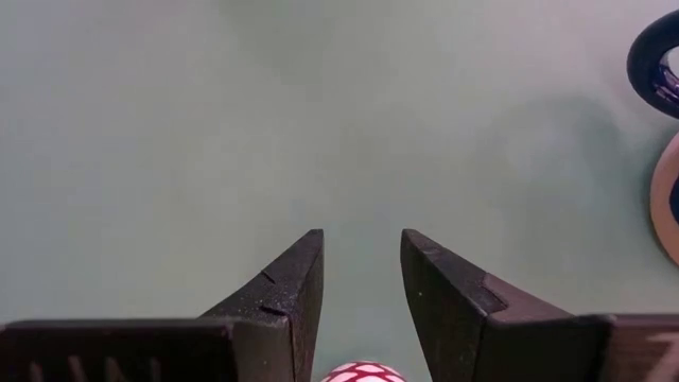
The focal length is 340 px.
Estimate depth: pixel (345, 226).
~19.5 cm
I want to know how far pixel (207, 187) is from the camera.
~19.9 cm
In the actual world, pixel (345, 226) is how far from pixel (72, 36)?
~19.8 cm
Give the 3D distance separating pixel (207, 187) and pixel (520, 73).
~19.0 cm
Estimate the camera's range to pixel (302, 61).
~19.8 cm
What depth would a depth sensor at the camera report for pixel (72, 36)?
~20.4 cm
